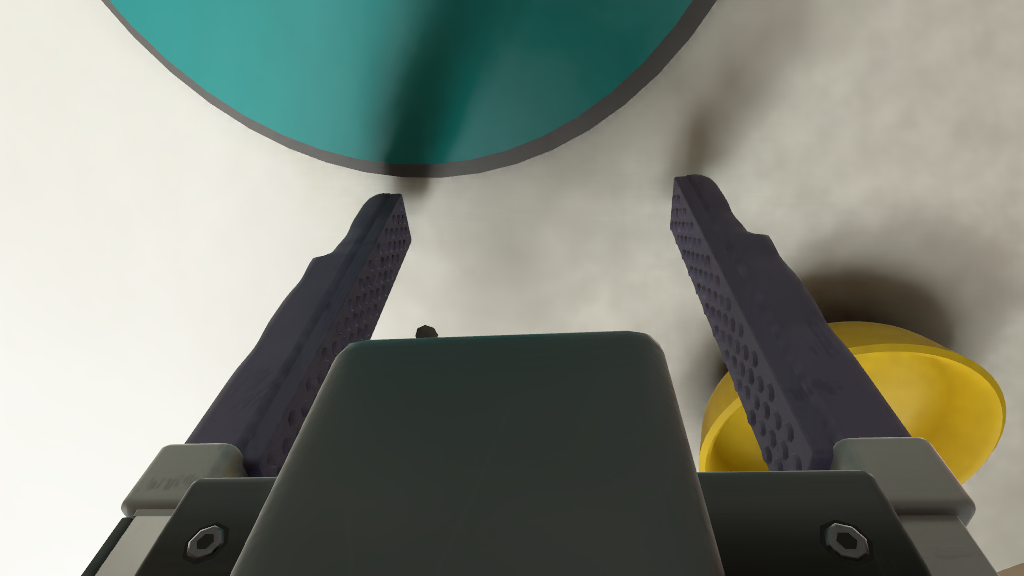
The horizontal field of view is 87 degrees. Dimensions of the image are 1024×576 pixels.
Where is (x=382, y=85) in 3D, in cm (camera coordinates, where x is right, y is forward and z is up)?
(-3.5, 14.9, 5.5)

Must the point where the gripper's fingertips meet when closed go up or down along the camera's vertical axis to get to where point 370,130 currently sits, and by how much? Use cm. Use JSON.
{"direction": "up", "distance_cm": 2.1}

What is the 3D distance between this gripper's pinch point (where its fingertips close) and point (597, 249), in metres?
0.034

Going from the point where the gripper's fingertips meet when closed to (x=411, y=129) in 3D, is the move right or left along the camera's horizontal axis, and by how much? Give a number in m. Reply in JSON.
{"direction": "left", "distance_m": 0.036}

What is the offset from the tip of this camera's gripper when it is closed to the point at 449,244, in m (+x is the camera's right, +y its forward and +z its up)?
(-0.029, 0.024, -0.009)

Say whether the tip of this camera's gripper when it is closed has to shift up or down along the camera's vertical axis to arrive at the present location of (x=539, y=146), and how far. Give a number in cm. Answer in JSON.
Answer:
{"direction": "up", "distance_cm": 1.9}

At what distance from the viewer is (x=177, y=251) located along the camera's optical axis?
0.646 ft

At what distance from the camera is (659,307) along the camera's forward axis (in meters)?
0.203

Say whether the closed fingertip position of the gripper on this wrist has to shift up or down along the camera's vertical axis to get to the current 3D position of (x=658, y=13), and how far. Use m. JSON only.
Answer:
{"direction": "up", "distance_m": 0.045}

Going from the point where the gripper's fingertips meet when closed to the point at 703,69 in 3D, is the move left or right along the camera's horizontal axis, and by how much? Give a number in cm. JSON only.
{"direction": "right", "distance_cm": 4.7}

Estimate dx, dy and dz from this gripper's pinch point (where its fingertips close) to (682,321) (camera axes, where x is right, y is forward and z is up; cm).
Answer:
(5.7, 4.0, -3.7)

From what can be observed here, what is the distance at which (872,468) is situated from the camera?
0.232 ft

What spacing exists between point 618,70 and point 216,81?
110 millimetres

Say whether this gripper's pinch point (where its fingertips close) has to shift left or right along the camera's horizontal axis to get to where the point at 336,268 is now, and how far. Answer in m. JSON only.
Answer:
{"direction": "left", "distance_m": 0.049}

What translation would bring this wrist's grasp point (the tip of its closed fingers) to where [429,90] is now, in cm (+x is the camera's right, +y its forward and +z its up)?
(-3.0, -1.8, 3.0)

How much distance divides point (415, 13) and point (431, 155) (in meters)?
0.037

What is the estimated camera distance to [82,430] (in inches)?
10.03

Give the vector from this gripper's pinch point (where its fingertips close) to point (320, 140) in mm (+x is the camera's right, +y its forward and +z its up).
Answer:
(-63, -9, 19)

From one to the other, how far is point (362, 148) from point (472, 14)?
49mm

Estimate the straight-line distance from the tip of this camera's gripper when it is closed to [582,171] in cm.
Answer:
2.1
